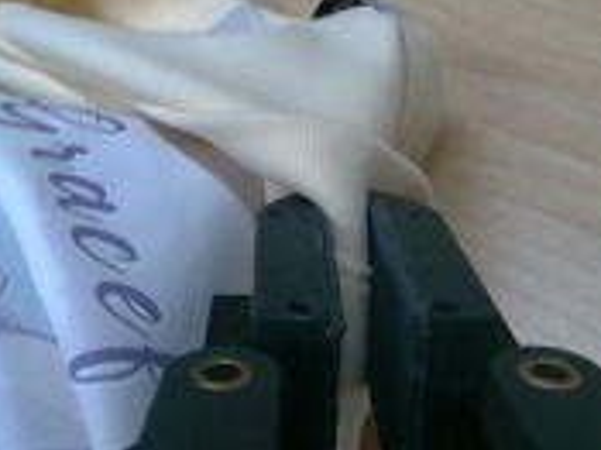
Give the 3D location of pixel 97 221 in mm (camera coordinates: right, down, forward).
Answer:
(-23, 0, 84)

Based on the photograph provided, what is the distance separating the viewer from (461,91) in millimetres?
179

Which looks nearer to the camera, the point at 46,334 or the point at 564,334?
the point at 46,334

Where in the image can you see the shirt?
(327,118)

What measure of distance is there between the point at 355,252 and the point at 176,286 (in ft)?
0.076

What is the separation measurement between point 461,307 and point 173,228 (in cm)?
3.4

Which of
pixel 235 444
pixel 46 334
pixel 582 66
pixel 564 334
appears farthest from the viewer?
pixel 582 66

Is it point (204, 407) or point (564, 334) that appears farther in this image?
point (564, 334)

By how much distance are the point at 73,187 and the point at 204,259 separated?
17 millimetres

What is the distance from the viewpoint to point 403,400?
0.256 feet

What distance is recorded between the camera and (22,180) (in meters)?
0.084

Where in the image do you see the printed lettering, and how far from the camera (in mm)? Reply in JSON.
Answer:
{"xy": [84, 221], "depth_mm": 83}

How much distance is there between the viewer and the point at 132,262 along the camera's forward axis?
0.272ft

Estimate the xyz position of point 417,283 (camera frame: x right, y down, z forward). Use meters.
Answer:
(0.012, 0.006, 0.080)

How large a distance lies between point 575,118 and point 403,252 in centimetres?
9.6

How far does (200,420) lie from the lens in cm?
6.1

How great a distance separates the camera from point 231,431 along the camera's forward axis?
0.060 meters

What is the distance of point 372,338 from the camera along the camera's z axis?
0.294 ft

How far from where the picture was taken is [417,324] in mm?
75
